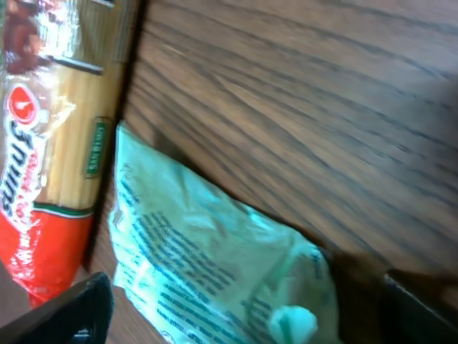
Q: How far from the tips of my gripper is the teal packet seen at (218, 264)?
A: It's 12 millimeters.
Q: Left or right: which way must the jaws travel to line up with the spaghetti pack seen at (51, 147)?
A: Left, as far as I can tell.
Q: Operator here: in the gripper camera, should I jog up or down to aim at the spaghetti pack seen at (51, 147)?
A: Needs to go up.
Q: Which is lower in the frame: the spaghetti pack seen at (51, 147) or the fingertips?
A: In the frame, the fingertips appear lower than the spaghetti pack seen at (51, 147).
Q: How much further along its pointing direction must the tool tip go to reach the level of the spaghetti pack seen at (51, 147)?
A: That'd be 69 millimeters.
